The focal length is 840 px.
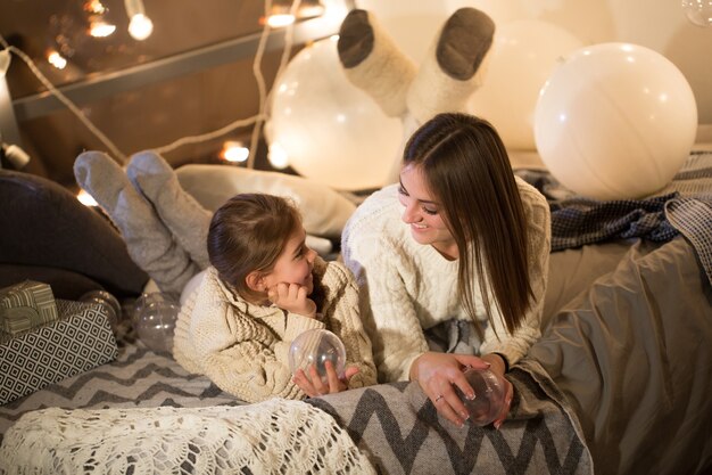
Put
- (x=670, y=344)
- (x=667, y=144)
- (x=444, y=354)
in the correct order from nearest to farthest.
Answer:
(x=444, y=354) < (x=670, y=344) < (x=667, y=144)

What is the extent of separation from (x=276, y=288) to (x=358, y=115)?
1239mm

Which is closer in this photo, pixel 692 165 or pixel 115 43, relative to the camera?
pixel 692 165

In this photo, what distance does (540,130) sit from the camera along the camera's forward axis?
2.27m

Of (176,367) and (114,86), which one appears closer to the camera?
(176,367)

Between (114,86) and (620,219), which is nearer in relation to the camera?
(620,219)

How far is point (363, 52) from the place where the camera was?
2516mm

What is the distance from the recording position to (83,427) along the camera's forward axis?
1.33 meters

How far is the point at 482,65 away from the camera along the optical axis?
2.38 m

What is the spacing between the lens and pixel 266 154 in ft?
12.6

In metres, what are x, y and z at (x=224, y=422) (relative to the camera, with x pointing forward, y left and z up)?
(1.31, 0.20, -0.29)

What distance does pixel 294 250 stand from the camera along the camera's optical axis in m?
1.64

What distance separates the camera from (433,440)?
1.43 metres

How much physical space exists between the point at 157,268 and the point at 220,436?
0.96 m

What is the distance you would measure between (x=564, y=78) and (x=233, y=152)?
141cm

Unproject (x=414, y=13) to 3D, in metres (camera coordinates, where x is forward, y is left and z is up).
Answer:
(3.36, -0.23, 0.89)

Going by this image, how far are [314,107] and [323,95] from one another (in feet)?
0.17

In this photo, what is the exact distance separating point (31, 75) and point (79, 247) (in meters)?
1.34

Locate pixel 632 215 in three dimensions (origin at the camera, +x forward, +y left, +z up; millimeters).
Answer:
(2143, -703, 55)

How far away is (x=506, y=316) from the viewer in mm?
1657

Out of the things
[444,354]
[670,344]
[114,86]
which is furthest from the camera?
[114,86]

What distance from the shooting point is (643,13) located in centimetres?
281

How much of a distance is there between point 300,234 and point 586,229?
0.89 m
